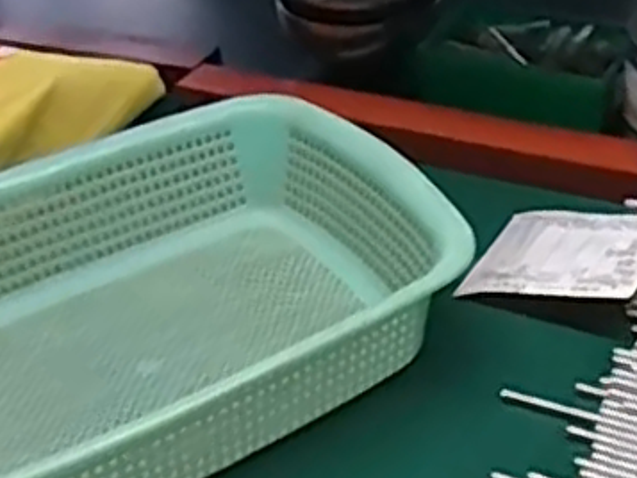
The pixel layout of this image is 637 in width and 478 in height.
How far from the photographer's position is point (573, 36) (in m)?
0.735

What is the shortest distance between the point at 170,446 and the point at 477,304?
19.8 cm

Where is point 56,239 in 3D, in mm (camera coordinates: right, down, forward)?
(-148, -1, 613)

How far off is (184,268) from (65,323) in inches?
2.88

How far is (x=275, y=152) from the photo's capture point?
647 mm

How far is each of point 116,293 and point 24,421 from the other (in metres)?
0.095

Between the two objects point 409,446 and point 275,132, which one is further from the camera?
point 275,132

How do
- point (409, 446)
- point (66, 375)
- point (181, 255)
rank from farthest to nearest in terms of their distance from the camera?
point (181, 255) > point (66, 375) > point (409, 446)

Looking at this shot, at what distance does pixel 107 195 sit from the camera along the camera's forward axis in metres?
0.620

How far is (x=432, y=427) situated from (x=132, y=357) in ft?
0.556

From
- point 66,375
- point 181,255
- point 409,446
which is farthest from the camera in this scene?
point 181,255

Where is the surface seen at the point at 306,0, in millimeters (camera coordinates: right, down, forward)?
(-9, -186, 809)

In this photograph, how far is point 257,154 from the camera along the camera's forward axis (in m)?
0.650

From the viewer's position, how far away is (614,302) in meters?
0.546

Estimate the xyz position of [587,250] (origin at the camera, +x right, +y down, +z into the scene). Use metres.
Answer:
(0.154, 0.007, 0.590)

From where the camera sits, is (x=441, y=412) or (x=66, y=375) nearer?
(x=441, y=412)

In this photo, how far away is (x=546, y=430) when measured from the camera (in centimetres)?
50.8

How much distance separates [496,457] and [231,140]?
0.256 metres

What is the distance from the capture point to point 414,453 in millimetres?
505

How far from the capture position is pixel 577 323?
1.827 ft

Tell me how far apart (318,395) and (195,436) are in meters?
0.066

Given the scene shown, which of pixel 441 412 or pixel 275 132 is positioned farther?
pixel 275 132

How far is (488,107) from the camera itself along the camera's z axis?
2.440ft
